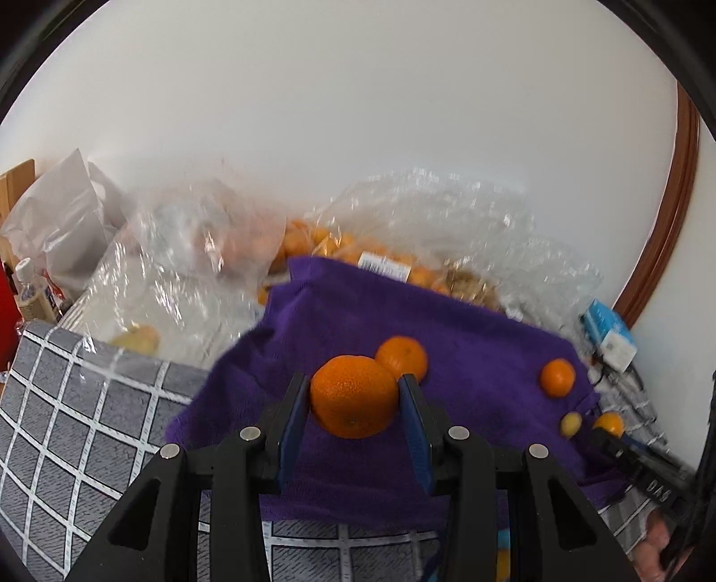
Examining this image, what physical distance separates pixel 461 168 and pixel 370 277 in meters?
0.219

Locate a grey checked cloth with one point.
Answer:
(81, 403)

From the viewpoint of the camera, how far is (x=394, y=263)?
293 mm

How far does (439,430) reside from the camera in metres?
0.075

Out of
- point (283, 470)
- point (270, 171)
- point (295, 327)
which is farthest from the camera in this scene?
point (270, 171)

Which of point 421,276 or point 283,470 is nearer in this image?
point 283,470

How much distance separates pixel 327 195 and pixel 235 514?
36.7 centimetres

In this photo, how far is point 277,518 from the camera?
10.9 centimetres

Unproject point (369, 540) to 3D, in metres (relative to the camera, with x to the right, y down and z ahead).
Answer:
(0.009, 0.128, 0.114)

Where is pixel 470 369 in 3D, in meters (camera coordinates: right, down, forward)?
(0.109, 0.055, 0.238)

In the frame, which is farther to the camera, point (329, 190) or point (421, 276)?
point (329, 190)

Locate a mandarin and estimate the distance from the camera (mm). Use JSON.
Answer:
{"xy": [402, 356], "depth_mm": 192}

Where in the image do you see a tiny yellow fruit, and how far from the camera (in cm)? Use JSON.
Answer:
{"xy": [572, 423], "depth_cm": 18.3}

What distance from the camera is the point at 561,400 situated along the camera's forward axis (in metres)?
0.225

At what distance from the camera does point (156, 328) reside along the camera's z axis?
175mm

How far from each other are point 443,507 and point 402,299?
0.193 m

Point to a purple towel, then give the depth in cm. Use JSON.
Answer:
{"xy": [470, 349], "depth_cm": 26.2}

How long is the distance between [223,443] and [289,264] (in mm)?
213

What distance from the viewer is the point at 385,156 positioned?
0.319 metres

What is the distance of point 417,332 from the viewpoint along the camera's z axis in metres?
0.261

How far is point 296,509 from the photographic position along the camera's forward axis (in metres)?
0.102
